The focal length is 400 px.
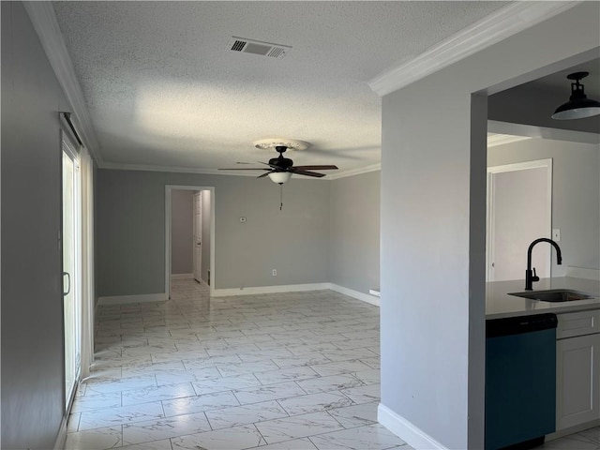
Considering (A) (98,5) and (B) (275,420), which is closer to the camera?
(A) (98,5)

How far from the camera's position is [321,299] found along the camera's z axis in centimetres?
772

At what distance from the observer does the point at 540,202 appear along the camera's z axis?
535 centimetres

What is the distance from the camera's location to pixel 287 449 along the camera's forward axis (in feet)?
8.55

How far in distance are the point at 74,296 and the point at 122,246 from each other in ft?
11.7

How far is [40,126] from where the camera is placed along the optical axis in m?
1.99

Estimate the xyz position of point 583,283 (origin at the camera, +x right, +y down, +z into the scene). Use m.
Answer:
(2.48, 0.51, 3.51)

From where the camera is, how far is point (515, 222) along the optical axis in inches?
215

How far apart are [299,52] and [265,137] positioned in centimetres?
243

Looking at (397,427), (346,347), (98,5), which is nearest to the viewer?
(98,5)

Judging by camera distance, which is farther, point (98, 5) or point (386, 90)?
point (386, 90)

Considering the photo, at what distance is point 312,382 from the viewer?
3746 mm

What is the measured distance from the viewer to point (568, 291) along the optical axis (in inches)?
127

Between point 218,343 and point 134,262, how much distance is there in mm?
3210

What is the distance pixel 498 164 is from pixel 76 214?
4.72 meters

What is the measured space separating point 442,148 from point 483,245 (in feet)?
2.06

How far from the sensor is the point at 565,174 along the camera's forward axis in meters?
4.04

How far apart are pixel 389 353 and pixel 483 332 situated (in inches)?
31.4

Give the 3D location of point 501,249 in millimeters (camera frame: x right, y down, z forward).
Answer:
(2790, 345, 5574)

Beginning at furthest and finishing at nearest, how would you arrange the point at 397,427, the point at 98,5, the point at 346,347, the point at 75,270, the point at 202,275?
the point at 202,275, the point at 346,347, the point at 75,270, the point at 397,427, the point at 98,5

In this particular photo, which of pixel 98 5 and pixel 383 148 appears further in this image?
pixel 383 148

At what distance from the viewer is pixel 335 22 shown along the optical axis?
2049 millimetres

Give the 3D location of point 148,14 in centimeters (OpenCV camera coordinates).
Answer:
(-75, -104, 199)
